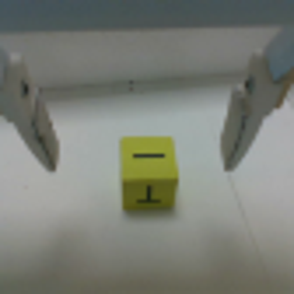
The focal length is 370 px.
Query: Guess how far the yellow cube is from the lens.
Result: 8.8 inches
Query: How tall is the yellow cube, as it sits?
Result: 1.4 inches
